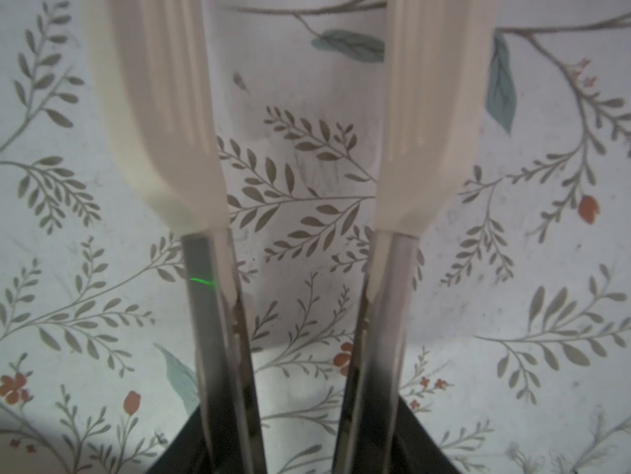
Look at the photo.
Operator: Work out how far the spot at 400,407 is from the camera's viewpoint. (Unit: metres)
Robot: 0.076 m
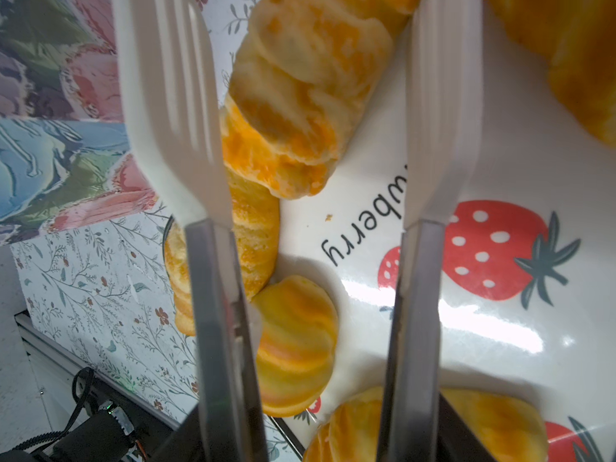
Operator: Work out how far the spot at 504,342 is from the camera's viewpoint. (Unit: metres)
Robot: 0.139 m
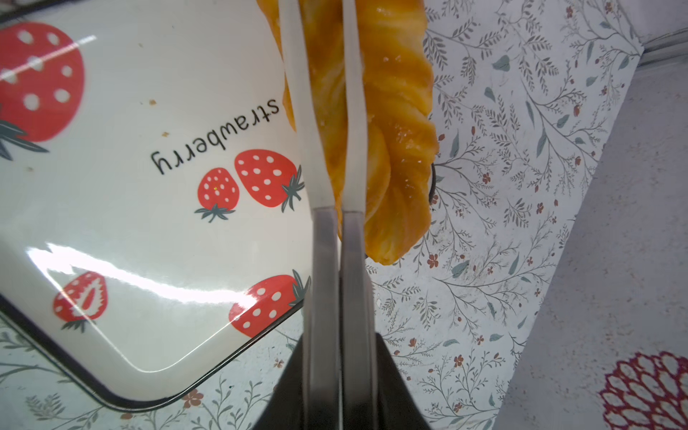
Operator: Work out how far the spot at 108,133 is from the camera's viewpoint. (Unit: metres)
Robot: 0.174 m
